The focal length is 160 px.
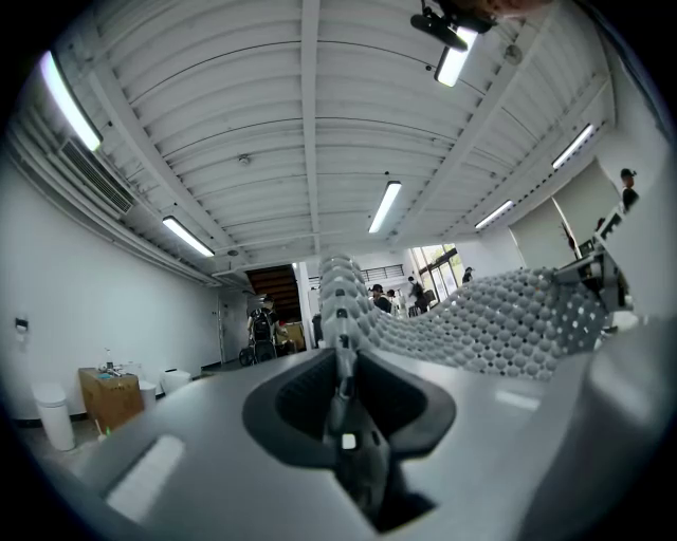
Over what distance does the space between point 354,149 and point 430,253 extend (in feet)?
13.486

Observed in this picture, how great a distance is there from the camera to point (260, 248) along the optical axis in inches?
125.69

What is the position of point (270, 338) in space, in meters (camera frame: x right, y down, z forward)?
(-1.127, 1.076, 2.238)

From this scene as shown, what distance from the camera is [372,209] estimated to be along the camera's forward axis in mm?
2748

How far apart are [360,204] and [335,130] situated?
1328 millimetres

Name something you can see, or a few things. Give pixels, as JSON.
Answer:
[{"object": "bath mat", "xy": [508, 318]}]

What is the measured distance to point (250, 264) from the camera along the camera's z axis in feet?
10.689

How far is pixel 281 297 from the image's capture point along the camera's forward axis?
416.3 cm

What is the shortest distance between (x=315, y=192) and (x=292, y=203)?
0.502 meters

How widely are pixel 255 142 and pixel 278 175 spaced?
0.504m

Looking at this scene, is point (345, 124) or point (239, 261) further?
point (239, 261)

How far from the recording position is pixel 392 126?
51.60 inches

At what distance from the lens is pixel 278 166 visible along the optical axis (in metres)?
1.575

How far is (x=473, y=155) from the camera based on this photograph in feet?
5.425

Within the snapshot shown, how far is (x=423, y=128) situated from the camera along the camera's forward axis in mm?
1336

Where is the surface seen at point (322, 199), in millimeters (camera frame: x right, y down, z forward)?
(-315, -1045, 2257)

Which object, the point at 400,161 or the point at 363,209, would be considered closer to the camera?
the point at 400,161

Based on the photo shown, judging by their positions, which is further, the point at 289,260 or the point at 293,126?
the point at 289,260
